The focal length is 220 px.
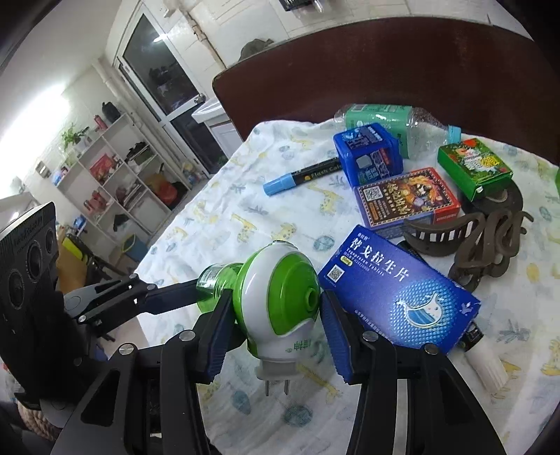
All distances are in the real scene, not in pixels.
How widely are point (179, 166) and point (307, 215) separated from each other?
85.77 inches

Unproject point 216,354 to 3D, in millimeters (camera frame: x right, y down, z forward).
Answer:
(-25, 46, 75)

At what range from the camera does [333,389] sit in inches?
4.35

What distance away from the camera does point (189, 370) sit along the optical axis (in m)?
0.06

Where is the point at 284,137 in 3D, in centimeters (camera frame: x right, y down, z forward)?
(1.0, -17.6, 34.3)

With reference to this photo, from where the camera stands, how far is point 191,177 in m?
2.06

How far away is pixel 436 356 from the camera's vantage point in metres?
0.06

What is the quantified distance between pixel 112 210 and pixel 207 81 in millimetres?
1466

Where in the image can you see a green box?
[473,166]

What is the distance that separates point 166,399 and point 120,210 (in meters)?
2.18

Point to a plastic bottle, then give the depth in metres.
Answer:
[378, 119], 0.186 metres

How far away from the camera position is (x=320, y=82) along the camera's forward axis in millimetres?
235

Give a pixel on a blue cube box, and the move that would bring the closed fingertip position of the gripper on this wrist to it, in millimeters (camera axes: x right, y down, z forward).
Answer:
(368, 154), offset (76, -109, 35)

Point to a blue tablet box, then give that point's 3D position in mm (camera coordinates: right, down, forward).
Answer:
[396,291], at (69, 30, 111)

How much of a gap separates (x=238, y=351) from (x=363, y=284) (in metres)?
0.11

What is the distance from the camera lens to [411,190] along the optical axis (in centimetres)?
15.8

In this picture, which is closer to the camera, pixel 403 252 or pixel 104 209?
pixel 403 252

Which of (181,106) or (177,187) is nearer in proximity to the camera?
(181,106)

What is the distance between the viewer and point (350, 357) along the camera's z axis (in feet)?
0.22

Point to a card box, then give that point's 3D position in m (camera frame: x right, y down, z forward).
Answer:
(406, 200), at (0.106, -0.033, 0.155)

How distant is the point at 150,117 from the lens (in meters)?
1.55

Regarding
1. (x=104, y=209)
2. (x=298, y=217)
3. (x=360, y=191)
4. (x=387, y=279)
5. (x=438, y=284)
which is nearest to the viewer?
(x=438, y=284)
